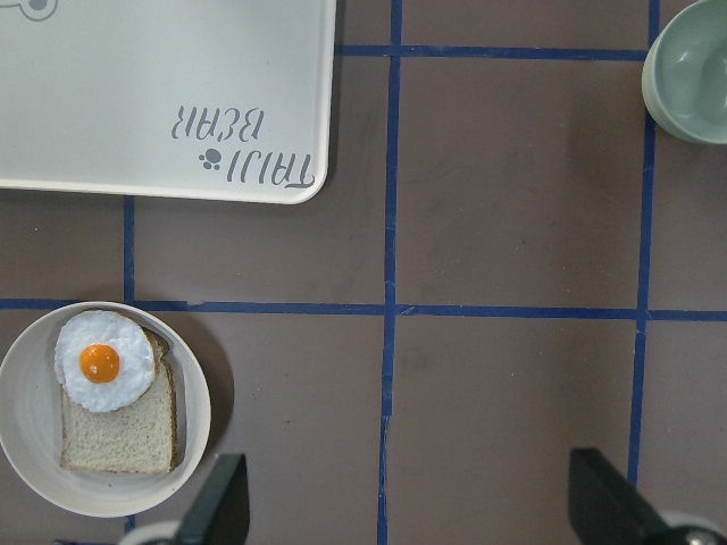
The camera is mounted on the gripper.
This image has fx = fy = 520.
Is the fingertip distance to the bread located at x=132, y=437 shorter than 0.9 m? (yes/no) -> yes
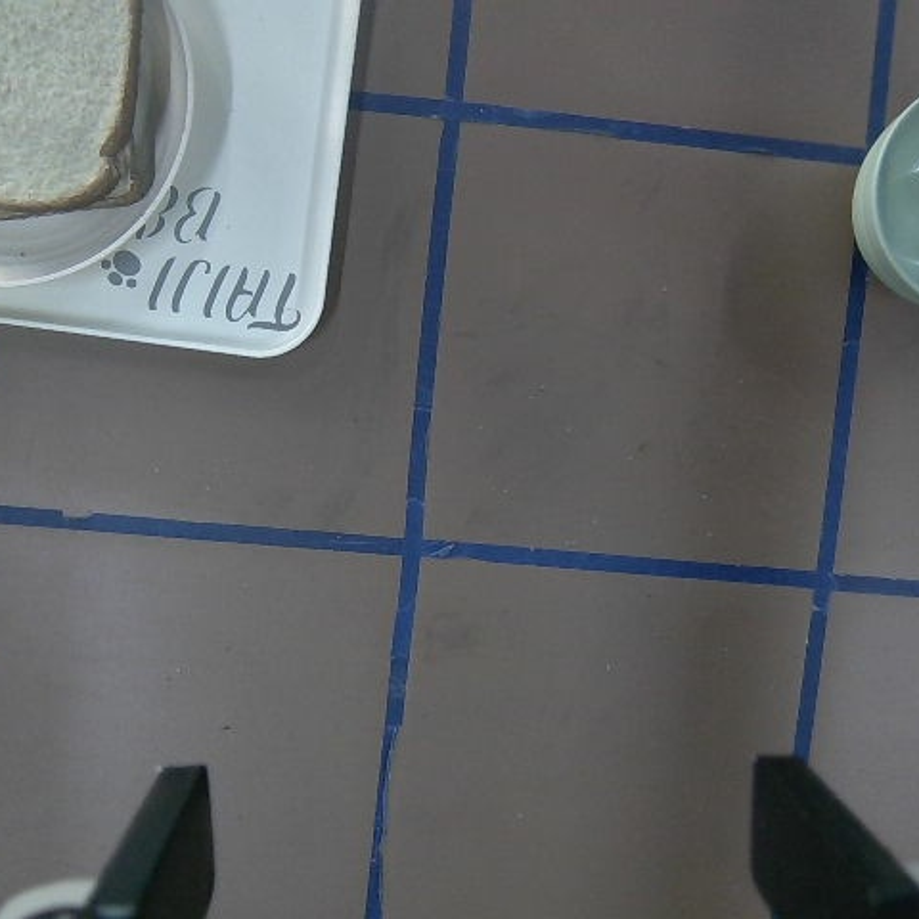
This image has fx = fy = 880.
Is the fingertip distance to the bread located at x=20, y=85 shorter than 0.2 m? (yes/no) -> no
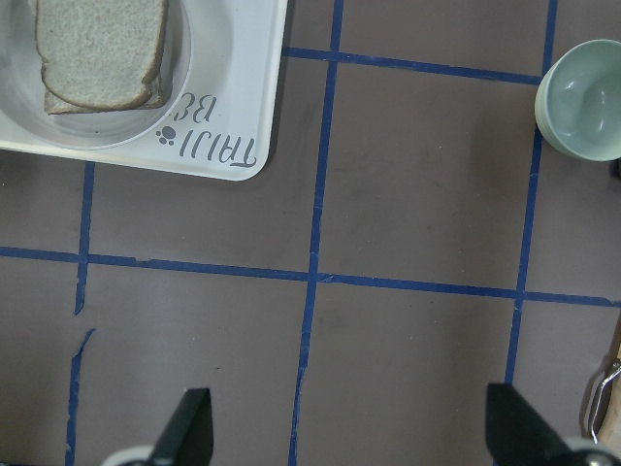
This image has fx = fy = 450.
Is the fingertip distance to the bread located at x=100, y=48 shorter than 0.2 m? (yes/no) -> no
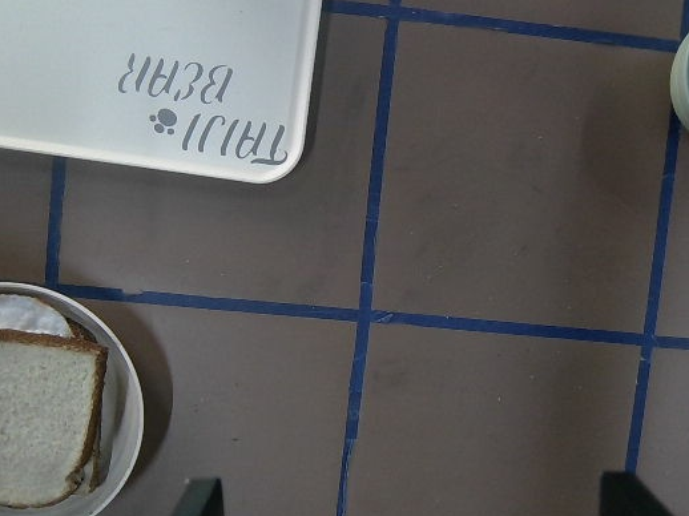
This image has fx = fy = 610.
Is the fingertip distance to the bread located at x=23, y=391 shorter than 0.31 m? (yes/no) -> no
